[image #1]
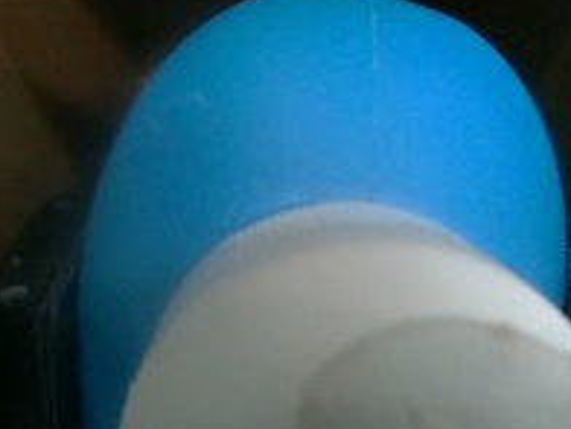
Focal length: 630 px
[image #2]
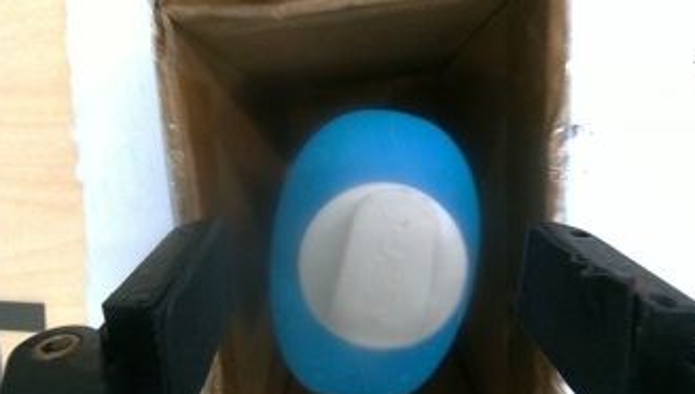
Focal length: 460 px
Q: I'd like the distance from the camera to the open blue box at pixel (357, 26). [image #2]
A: Depth: 0.137 m.
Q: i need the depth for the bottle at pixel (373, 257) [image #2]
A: It's 0.086 m away.
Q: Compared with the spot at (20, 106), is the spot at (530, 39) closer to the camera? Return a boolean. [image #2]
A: True
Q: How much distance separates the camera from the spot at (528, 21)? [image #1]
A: About 0.109 m.
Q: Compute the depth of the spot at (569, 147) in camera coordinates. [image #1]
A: The spot at (569, 147) sits about 0.106 m away.
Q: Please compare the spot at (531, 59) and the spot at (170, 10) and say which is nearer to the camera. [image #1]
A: That would be the spot at (531, 59).
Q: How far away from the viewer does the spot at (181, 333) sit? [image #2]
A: About 0.070 m from the camera.
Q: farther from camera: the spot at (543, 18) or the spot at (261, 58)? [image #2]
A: The spot at (261, 58) is the more distant one.
